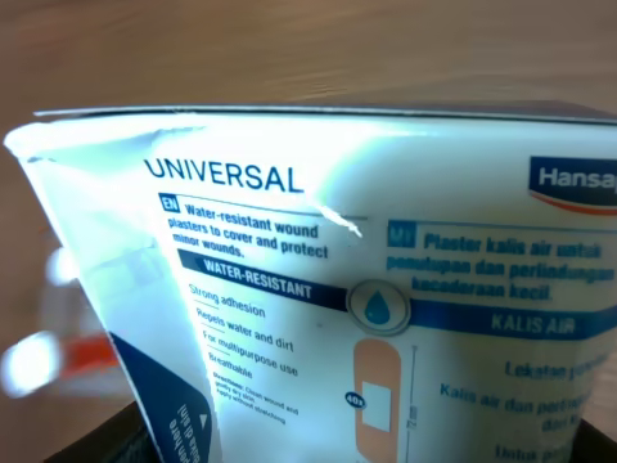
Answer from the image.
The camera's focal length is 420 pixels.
**Question:** Ranking point (x=399, y=102) and point (x=207, y=368) by distance from the camera, which comes out farther?
**Answer:** point (x=399, y=102)

**Question:** Looking at this photo, what's the depth of point (x=131, y=412) (meters)?
**Answer:** 0.071

**Question:** Could you check which is nearer to the camera, point (x=136, y=416) or point (x=52, y=293)?
**Answer:** point (x=136, y=416)

**Question:** How far away does point (x=115, y=26) sit from the point where this was shot (meters)?
**Answer:** 0.505

**Question:** Estimate the camera's range to point (x=178, y=160). Give it in meters.
**Answer:** 0.062

**Question:** How far from point (x=178, y=160) is point (x=136, y=416) (meters)?
**Answer:** 0.042

